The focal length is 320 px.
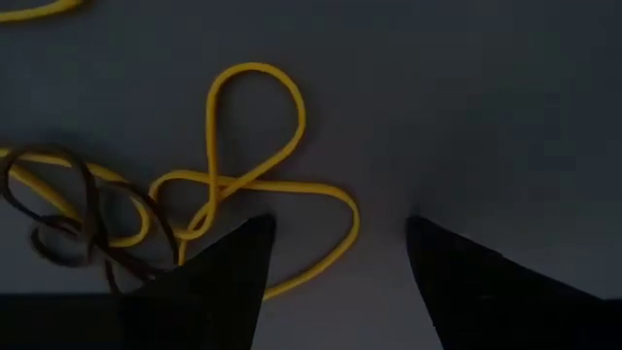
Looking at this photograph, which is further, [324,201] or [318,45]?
[324,201]

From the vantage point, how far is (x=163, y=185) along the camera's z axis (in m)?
0.098

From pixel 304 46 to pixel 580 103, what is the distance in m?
0.078

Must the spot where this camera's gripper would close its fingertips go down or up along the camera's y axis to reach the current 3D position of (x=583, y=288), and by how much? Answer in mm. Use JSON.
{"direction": "down", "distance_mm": 24}

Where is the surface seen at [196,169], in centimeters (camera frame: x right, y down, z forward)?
(-3.5, -0.2, 9.5)

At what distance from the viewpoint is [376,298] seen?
0.122 meters

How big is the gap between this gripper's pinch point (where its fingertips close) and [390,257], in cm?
2.0

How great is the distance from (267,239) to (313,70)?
0.171ft

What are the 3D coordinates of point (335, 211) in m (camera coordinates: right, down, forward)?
(0.007, 0.011, 0.103)

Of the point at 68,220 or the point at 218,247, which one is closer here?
the point at 218,247

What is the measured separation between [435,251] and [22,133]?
0.121 metres

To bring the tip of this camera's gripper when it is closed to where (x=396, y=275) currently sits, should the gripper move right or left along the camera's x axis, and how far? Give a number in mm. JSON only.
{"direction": "right", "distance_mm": 21}

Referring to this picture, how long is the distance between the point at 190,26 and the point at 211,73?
1.2cm

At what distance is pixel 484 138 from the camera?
0.091m

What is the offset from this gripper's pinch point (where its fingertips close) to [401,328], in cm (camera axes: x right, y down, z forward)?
(2.7, 4.4, 2.1)

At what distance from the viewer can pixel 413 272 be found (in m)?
0.105

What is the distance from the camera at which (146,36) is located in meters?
0.078

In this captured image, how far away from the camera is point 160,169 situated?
94 millimetres

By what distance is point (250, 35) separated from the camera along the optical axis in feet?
0.255

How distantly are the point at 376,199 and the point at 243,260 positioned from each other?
0.151ft

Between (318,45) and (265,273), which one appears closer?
(318,45)

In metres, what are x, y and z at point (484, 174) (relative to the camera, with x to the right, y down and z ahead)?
(0.053, -0.001, 0.097)

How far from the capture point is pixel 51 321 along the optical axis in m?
0.036

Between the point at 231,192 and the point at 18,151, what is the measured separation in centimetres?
6.1

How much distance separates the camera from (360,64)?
0.267 feet
